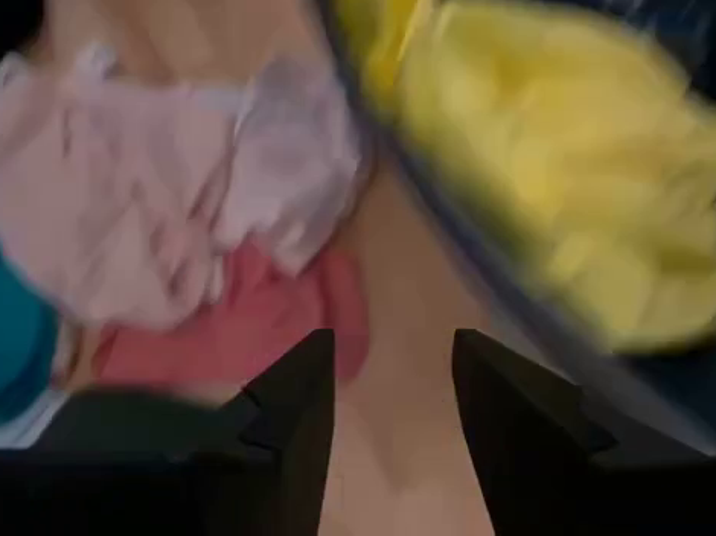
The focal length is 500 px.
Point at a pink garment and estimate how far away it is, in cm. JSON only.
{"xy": [247, 329], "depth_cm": 36.7}
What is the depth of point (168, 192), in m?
0.375
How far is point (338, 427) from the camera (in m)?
0.375
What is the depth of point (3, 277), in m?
0.384
